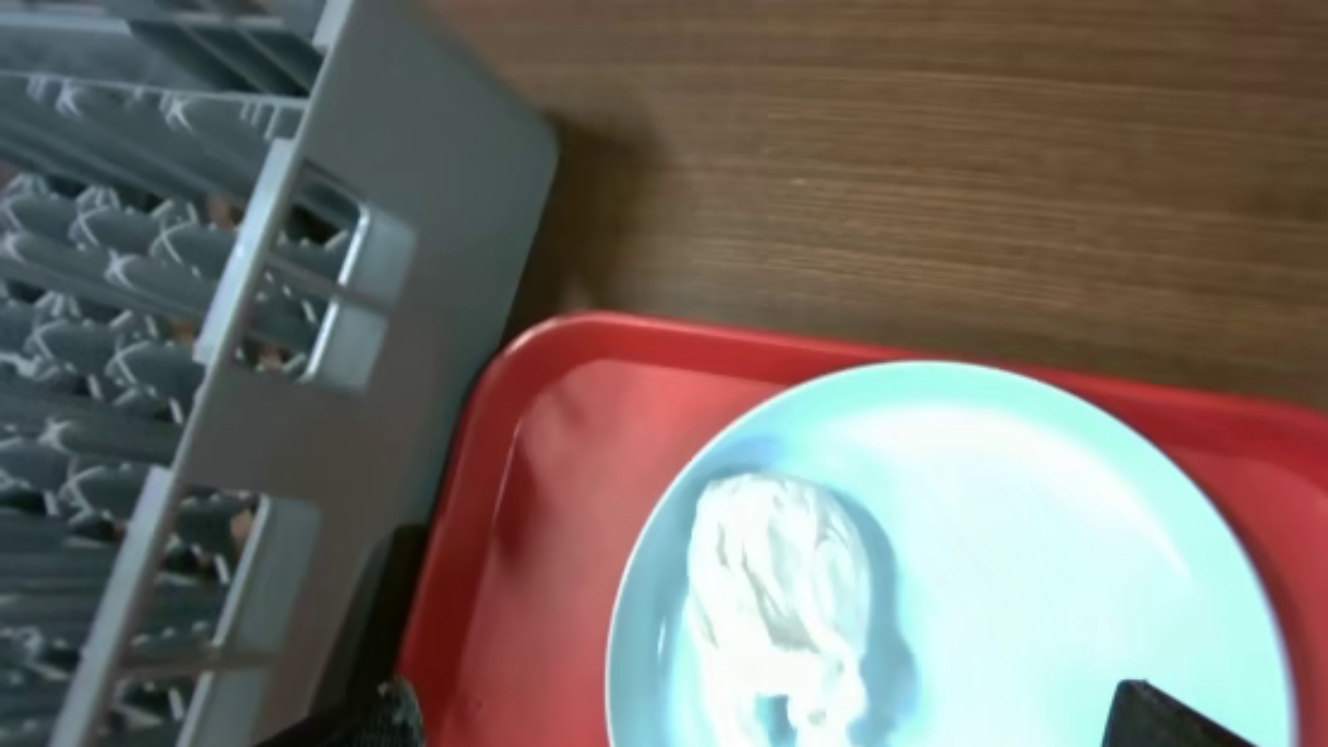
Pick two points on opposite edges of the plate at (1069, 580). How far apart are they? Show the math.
Real size ≈ 18.2 cm
Opposite edges: (613, 613), (1271, 613)
Size in the image = 1271 − 613 = 658 px
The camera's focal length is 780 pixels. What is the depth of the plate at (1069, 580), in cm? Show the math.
Depth = focal length × real size ÷ size in the image = 780 × 18.2 ÷ 658 = 21.6 cm
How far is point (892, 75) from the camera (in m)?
0.28
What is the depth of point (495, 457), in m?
0.28
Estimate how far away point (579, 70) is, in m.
0.31
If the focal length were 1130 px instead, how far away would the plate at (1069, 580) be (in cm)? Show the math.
Depth = focal length × real size ÷ size in the image = 1130 × 18.2 ÷ 658 = 31.3 cm
